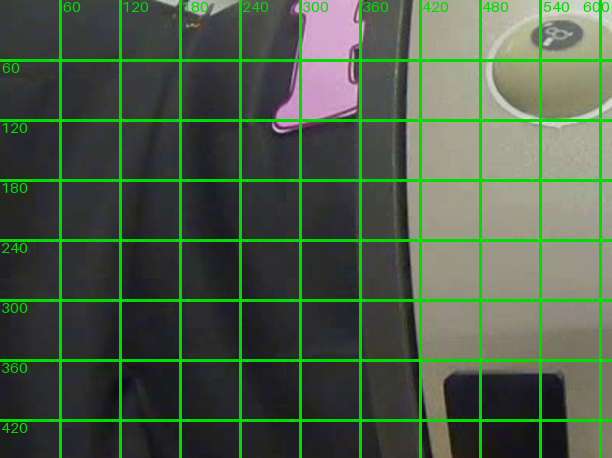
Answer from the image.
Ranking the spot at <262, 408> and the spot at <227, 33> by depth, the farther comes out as the spot at <227, 33>.
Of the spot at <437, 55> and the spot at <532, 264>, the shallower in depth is the spot at <532, 264>.
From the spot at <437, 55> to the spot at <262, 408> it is 66.5 centimeters.
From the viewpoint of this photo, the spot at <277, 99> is 84.0 centimeters away.
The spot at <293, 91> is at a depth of 82.5 centimeters.
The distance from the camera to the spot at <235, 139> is 87.0 centimeters.
